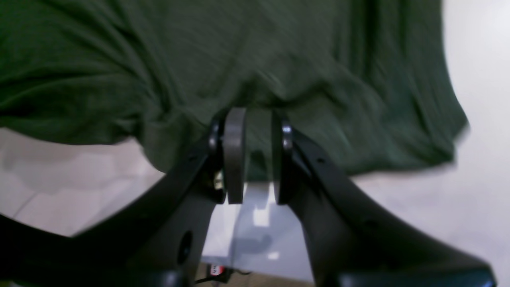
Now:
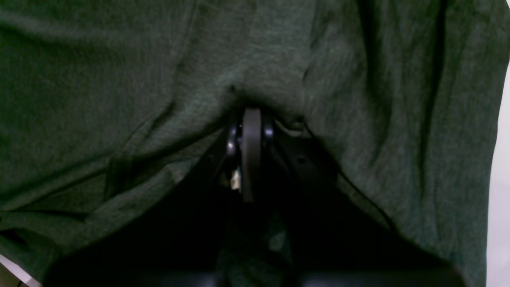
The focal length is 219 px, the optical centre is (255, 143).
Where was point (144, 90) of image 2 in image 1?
[214, 55]
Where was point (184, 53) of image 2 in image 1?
[241, 32]
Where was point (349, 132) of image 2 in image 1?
[339, 67]
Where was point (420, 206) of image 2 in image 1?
[386, 107]
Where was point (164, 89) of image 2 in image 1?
[228, 53]
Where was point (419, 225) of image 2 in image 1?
[387, 118]
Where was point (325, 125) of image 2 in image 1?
[325, 63]
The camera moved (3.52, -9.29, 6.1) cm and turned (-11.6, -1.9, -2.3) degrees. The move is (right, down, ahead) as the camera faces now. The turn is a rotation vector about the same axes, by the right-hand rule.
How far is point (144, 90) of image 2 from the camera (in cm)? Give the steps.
In image 1: (214, 55)
Lens distortion: small
Corrected for the turn = (214, 55) rotated by (11.6, 1.9, 2.3) degrees = (222, -3)
Shift in y = -3 - 90 = -93 px
Pixels from centre = -3 - 143 = -146 px
Depth = (focal length * move down - pixels from centre * move ahead) / shift = (219 * (-9.29) - (-146) * 6.1) / (-93) = (-2034.51 - (-890.6)) / (-93) = -1143.91 / (-93) = 12.3 cm
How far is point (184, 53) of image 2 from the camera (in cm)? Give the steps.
In image 1: (241, 32)
Lens distortion: small
Corrected for the turn = (241, 32) rotated by (11.6, 1.9, 2.3) degrees = (253, -31)
Shift in y = -31 - 53 = -84 px
Pixels from centre = -31 - 143 = -174 px
Depth = (focal length * move down - pixels from centre * move ahead) / shift = (219 * (-9.29) - (-174) * 6.1) / (-84) = (-2034.51 - (-1061.4)) / (-84) = -973.11 / (-84) = 11.6 cm
